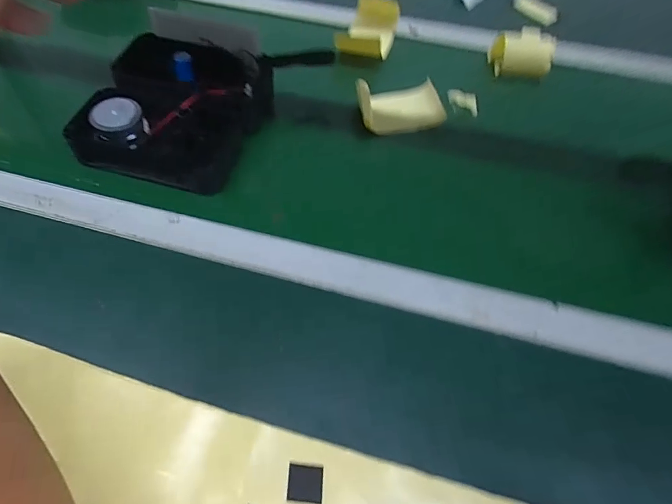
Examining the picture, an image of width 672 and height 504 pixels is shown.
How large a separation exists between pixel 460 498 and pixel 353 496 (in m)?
0.076

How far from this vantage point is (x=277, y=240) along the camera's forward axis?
0.409 metres

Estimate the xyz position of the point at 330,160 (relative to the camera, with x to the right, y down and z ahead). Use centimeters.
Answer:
(-0.9, -11.9, 53.7)

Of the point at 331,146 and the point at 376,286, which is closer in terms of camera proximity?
the point at 376,286

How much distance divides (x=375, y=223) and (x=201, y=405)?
29.5 cm

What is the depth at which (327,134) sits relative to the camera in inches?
21.29

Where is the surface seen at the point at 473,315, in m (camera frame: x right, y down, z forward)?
(0.121, 0.056, 0.383)

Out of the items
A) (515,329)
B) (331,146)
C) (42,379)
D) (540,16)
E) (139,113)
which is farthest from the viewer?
(540,16)

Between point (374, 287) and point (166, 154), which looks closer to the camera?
point (374, 287)

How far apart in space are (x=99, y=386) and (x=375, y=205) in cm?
35.5

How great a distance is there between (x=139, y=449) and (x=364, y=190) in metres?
0.368

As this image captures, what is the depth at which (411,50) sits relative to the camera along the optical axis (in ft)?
2.257

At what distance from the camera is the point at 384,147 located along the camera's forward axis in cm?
51.2

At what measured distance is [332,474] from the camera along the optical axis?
0.303 metres

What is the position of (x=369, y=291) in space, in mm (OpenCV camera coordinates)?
(30, 37, 398)

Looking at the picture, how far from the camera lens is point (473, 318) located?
1.254ft

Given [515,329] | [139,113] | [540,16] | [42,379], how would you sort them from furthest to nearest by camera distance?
[540,16] → [139,113] → [515,329] → [42,379]

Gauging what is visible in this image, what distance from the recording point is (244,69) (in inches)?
19.53

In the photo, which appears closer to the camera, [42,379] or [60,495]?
[60,495]

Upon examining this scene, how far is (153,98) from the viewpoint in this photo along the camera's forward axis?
0.442 meters

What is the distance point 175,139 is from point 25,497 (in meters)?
0.364

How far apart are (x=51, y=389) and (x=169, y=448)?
0.093 m

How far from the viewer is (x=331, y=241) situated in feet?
1.754
